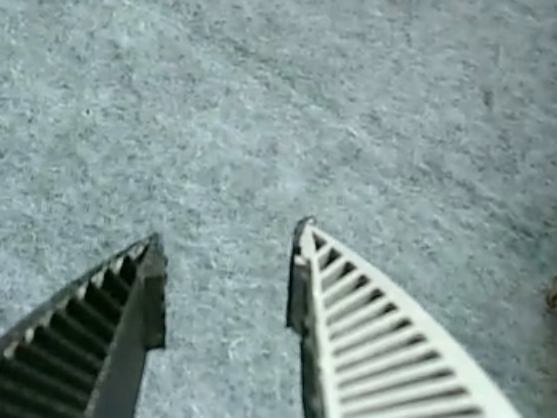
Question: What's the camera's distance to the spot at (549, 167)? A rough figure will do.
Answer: approx. 0.23 meters

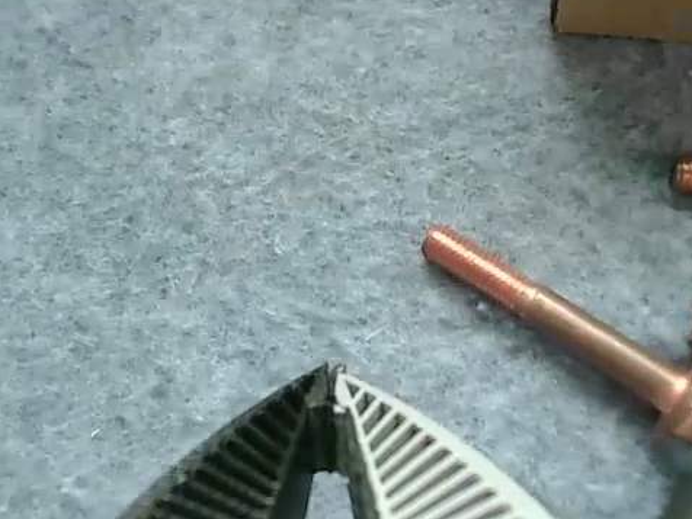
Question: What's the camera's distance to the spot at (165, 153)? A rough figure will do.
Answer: approx. 0.18 meters

